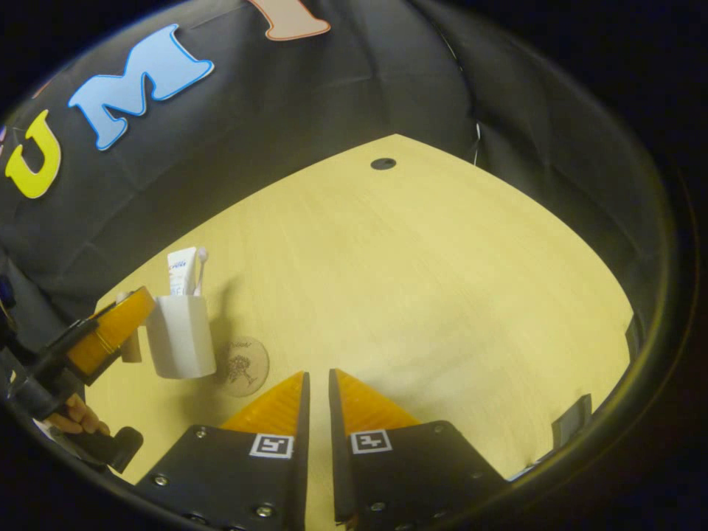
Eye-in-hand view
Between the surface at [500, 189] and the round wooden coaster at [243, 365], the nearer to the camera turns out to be the round wooden coaster at [243, 365].
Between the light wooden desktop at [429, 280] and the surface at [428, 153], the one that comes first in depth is the light wooden desktop at [429, 280].
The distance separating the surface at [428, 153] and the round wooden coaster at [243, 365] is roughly 61.1 cm.
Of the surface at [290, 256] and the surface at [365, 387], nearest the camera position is the surface at [365, 387].
